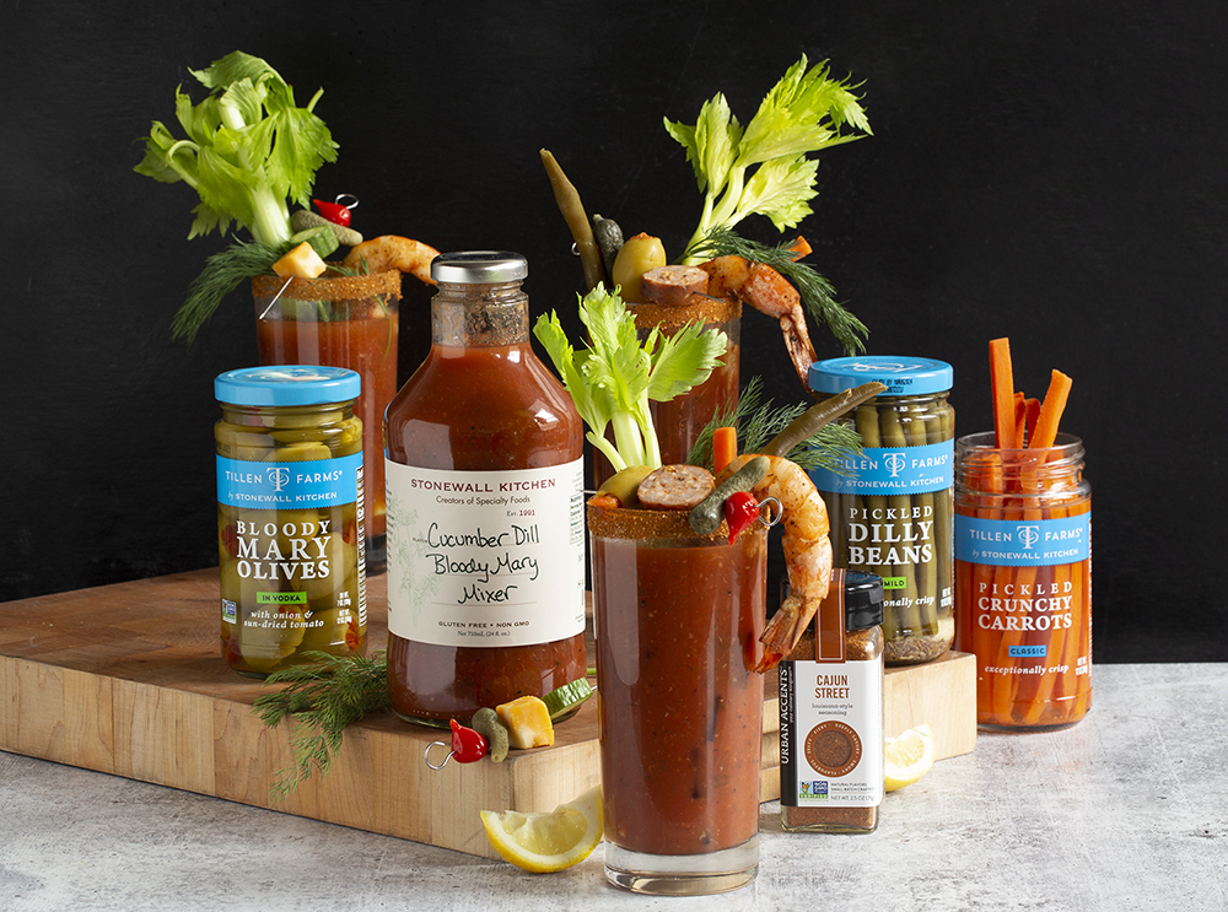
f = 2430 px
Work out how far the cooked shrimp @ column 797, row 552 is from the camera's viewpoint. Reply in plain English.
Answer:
Depth: 1052mm.
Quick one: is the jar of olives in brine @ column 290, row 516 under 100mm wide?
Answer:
yep
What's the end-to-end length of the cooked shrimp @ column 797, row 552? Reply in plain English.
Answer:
Around 83mm, longest side.
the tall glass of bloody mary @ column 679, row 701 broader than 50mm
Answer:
yep
